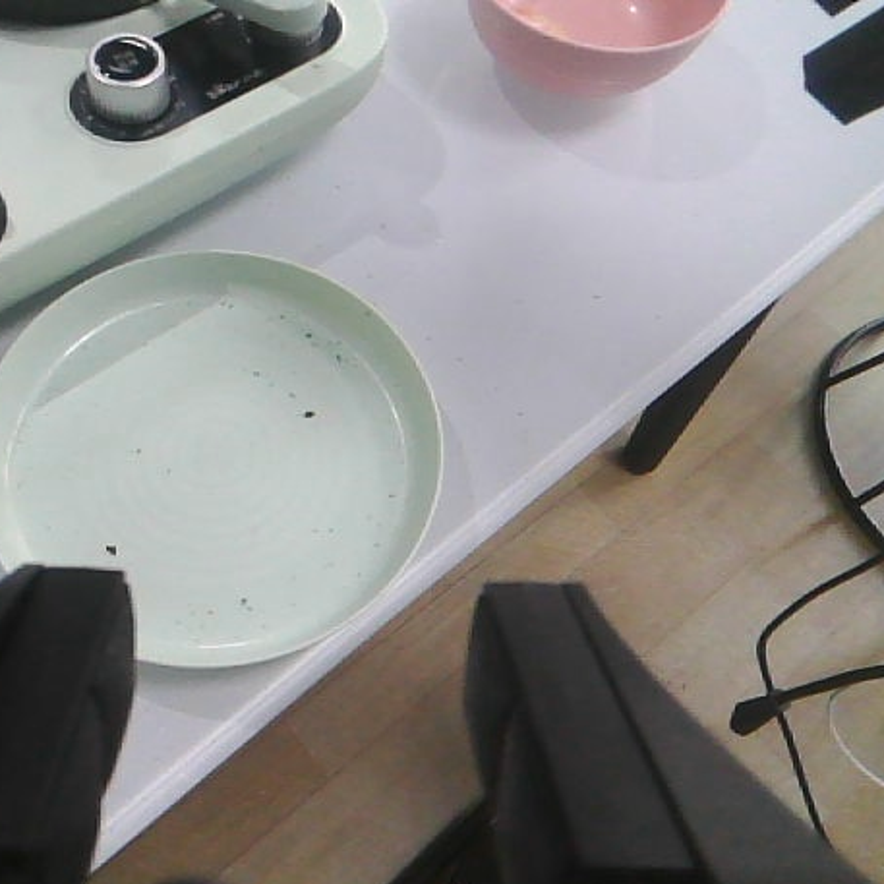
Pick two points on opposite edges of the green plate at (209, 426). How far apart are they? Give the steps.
Physical span ≈ 18.1 cm
Opposite edges: (28, 329), (394, 574)
Span in the image = √((394 - 28)² + (574 - 329)²) = 440 px
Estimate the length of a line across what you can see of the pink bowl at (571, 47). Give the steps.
Physical span ≈ 9.7 cm
Opposite edges: (488, 48), (695, 48)
Span in the image = 695 - 488 = 207 px
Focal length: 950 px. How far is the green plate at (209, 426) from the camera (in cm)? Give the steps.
Distance from the camera = focal length × physical span / span in the image = 950 × 18.1 / 440 = 39.1 cm
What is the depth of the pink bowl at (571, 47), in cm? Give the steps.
Distance from the camera = focal length × physical span / span in the image = 950 × 9.7 / 207 = 44.5 cm
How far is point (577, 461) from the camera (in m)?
0.411
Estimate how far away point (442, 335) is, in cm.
43.4
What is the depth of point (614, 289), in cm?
45.2
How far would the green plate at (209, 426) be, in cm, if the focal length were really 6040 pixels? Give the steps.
Distance from the camera = focal length × physical span / span in the image = 6040 × 18.1 / 440 = 248.5 cm
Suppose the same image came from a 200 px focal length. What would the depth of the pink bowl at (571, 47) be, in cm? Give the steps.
Distance from the camera = focal length × physical span / span in the image = 200 × 9.7 / 207 = 9.4 cm
